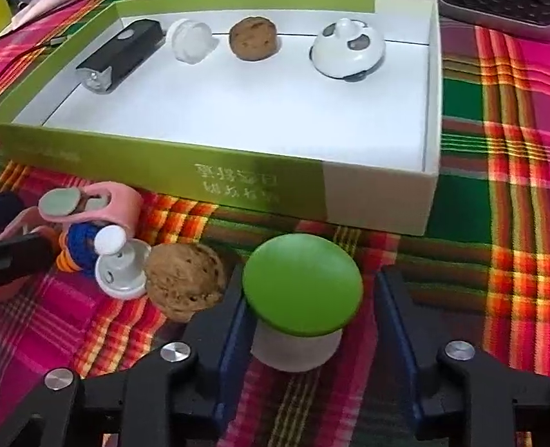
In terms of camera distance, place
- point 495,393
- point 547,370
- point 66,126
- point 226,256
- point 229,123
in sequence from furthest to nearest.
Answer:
point 66,126
point 229,123
point 226,256
point 547,370
point 495,393

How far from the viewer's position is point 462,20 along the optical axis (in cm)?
22.9

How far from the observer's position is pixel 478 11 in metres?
0.211

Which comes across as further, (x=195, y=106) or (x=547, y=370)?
(x=195, y=106)

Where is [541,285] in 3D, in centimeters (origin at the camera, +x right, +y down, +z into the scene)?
(9.9, 2.6, 12.3)

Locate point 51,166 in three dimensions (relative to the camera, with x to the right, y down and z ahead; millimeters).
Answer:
(-127, -28, 197)

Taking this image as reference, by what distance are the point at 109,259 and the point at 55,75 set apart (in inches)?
6.64

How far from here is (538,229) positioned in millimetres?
137

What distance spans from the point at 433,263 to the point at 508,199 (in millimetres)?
48

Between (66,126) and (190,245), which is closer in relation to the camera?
(190,245)

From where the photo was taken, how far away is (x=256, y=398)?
122 mm

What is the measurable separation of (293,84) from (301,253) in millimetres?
134

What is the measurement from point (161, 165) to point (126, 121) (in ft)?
0.264

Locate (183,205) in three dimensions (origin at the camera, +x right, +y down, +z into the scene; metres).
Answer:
(-0.040, -0.007, 0.170)

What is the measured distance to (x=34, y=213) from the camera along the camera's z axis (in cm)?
16.5

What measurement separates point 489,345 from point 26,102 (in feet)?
0.909

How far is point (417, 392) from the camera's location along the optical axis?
2.85 inches

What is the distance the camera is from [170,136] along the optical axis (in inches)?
7.96

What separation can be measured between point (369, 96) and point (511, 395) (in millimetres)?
167

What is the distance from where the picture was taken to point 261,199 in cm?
15.4

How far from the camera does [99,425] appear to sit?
2.85 inches

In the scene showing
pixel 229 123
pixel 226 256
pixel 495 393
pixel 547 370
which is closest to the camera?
pixel 495 393

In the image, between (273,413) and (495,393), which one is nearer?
(495,393)
